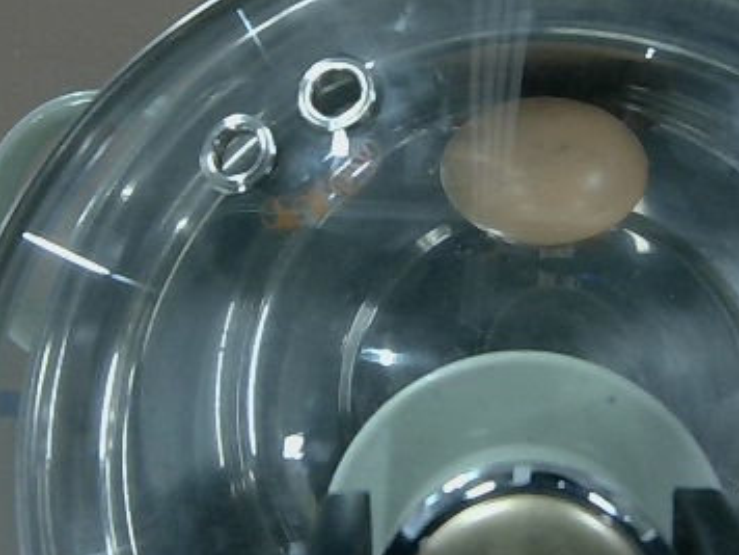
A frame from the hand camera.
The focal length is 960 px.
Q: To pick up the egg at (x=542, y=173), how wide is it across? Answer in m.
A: About 0.061 metres.
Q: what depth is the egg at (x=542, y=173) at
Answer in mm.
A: About 280 millimetres.
